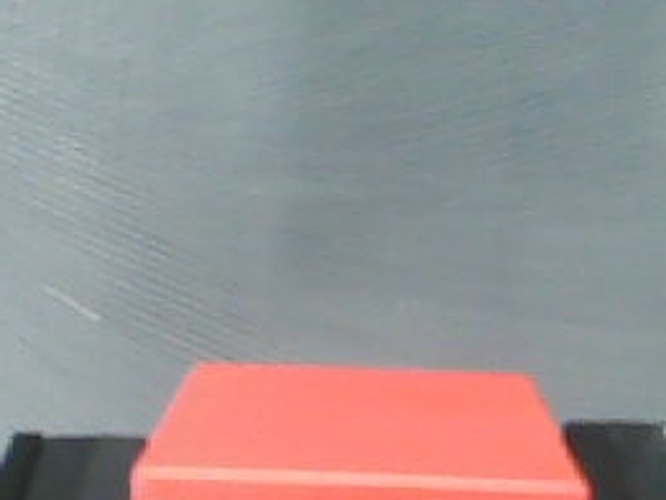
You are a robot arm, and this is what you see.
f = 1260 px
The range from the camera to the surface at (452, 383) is 12.1 cm.
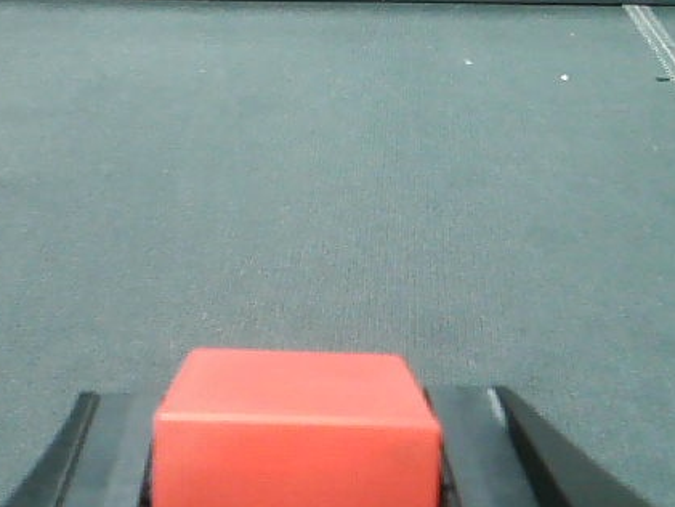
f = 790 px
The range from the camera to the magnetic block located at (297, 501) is 9.6 cm.
